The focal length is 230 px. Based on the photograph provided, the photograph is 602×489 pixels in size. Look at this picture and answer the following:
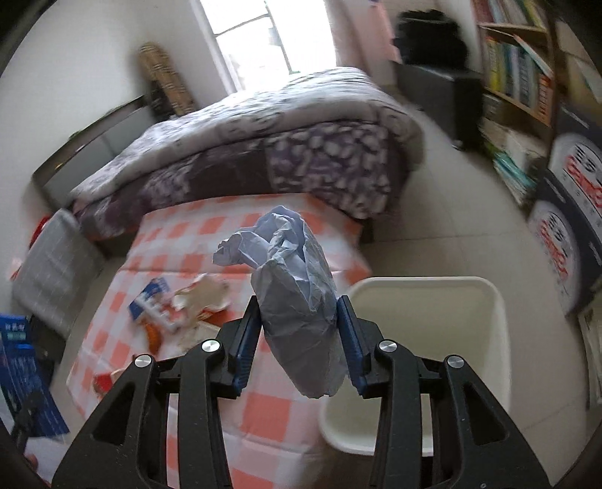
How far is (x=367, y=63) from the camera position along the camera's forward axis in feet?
5.582

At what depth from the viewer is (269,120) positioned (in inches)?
21.08

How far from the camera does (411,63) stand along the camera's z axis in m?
1.069

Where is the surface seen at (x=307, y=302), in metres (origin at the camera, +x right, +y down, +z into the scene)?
(0.003, 0.024, 0.098)

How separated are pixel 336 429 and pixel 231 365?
0.213 m

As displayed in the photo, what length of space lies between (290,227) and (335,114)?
480mm

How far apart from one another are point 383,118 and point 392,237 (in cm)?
35.9

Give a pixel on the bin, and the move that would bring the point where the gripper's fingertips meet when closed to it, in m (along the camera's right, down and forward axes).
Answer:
[425,339], offset (0.192, 0.108, 0.174)

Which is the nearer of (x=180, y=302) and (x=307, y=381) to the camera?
(x=307, y=381)

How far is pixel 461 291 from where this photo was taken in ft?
0.857

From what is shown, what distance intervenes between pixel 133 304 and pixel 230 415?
0.316 meters

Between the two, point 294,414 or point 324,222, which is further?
point 324,222

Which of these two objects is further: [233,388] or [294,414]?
[294,414]

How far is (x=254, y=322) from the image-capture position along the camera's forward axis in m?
0.095

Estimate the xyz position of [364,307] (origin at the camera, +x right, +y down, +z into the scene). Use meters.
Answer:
(0.089, 0.087, 0.311)

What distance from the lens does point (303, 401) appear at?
221 millimetres

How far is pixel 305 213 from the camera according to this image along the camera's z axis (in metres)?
0.461

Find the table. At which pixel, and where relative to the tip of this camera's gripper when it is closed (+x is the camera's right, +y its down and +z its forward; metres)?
[271, 410], offset (-0.036, 0.156, 0.091)

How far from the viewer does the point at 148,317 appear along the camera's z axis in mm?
349
